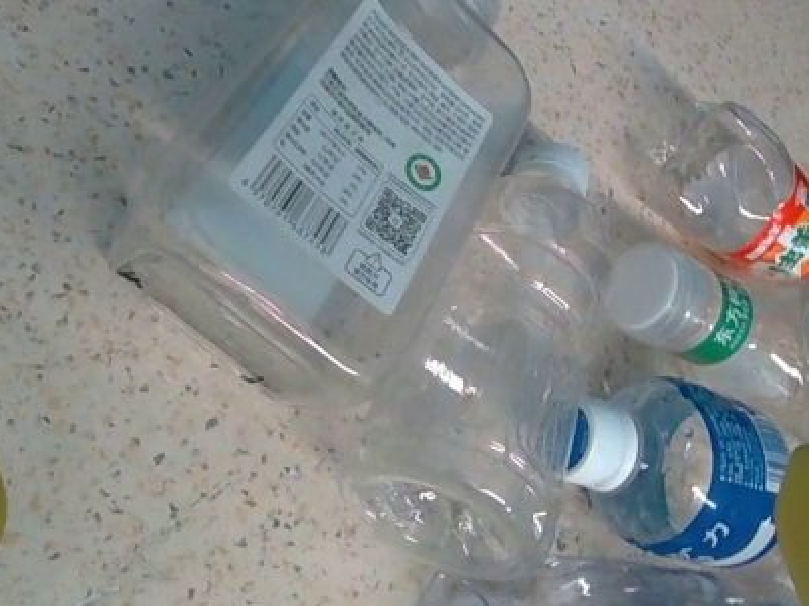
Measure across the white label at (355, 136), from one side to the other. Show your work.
Real size ≈ 5.8 cm
Opposite edges: (296, 91), (448, 208)
Apparent size = √((448 − 296)² + (208 − 91)²) = 192 px
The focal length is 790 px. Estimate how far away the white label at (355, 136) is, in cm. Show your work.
Depth = focal length × real size / apparent size = 790 × 5.8 / 192 = 23.9 cm
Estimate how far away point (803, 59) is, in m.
0.504
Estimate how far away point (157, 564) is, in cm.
21.9
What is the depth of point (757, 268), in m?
0.354
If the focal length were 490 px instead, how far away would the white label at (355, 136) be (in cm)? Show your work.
Depth = focal length × real size / apparent size = 490 × 5.8 / 192 = 14.8 cm
